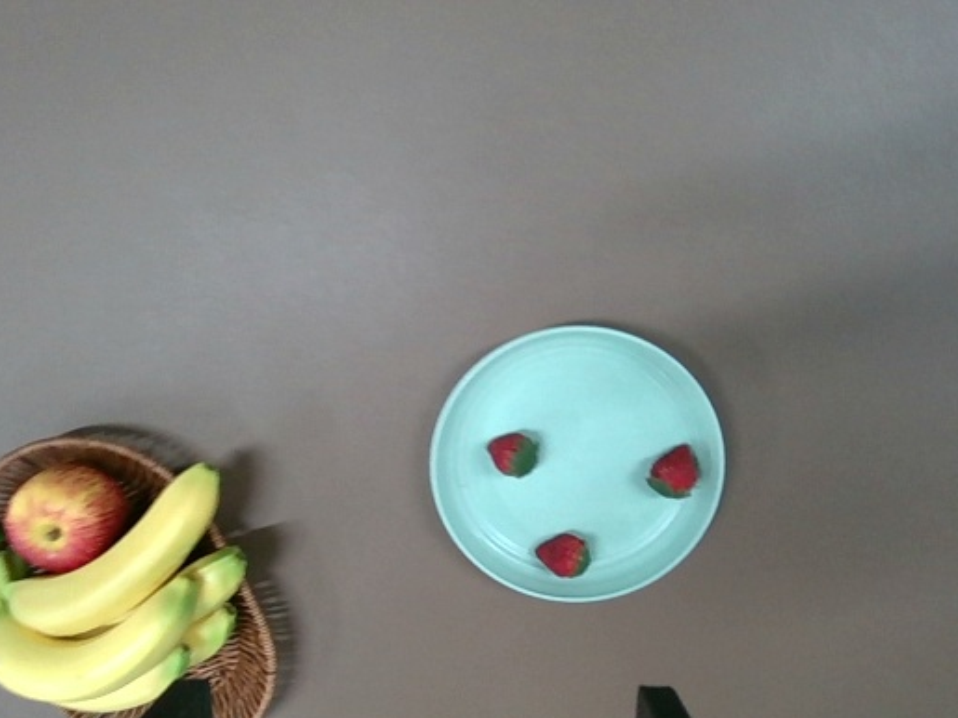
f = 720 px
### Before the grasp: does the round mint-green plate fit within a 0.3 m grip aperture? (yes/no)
Yes

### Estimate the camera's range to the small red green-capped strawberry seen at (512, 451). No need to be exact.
Roughly 0.48 m.

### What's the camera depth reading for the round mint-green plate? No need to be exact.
Somewhere near 0.50 m.

